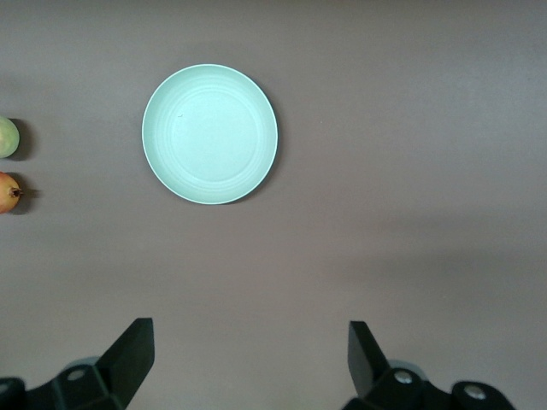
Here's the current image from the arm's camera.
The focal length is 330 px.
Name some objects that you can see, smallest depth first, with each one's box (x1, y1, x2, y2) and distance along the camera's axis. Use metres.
- green fruit: [0, 116, 20, 158], 0.556 m
- mint green plate: [142, 64, 278, 204], 0.566 m
- pomegranate: [0, 172, 23, 214], 0.566 m

